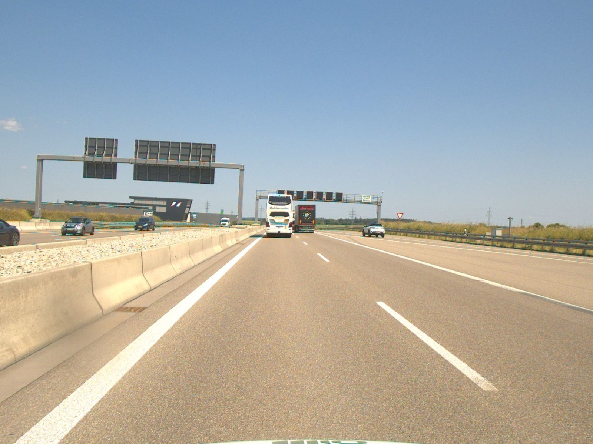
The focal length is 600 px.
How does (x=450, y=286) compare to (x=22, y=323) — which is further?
(x=450, y=286)

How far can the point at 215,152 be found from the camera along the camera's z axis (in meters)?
65.4

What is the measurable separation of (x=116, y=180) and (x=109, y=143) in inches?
156

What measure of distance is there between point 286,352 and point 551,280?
1271cm

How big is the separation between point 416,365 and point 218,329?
10.4 ft

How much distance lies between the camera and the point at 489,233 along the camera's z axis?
6209 centimetres

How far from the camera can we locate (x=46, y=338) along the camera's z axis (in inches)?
279

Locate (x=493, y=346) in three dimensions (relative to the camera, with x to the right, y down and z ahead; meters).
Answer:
(2.55, 1.54, 7.79)

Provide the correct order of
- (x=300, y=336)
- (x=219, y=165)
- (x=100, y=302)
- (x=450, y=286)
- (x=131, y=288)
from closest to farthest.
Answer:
(x=300, y=336) → (x=100, y=302) → (x=131, y=288) → (x=450, y=286) → (x=219, y=165)

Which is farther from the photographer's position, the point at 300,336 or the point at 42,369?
the point at 300,336

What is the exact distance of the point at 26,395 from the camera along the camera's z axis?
5187 millimetres

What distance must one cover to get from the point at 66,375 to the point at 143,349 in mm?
1324

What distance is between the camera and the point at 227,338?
7.83 meters

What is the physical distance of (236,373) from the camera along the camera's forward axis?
608 centimetres

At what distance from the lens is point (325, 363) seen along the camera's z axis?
6669mm

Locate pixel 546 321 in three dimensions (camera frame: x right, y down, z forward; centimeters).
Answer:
(410, 156, 988)

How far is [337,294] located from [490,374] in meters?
6.93

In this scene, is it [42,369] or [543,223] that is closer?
[42,369]

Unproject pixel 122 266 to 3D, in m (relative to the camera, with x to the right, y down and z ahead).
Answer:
(-3.24, 0.80, 11.09)

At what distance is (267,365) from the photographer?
254 inches

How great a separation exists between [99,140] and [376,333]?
61.7m

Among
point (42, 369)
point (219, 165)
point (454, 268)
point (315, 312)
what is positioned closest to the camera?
point (42, 369)

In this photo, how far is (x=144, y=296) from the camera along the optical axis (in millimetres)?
12112
